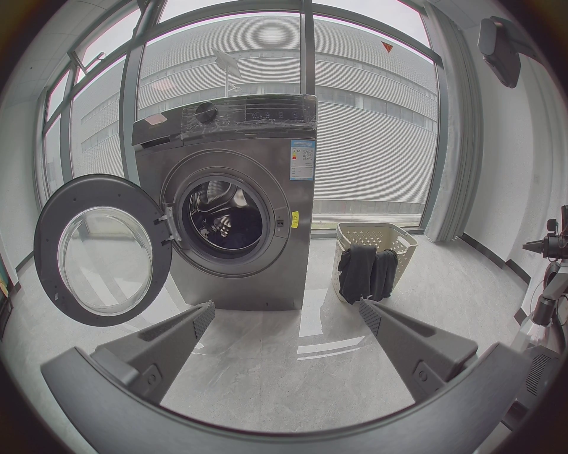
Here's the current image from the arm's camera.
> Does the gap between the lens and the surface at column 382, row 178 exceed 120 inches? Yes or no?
no
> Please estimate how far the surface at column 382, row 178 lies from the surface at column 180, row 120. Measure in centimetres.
151.2 centimetres
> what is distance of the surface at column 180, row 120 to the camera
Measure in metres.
0.325 metres
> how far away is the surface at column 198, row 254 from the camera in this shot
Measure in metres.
0.528 metres
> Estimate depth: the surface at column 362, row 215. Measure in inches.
54.3 inches
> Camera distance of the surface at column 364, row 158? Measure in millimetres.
1153 millimetres
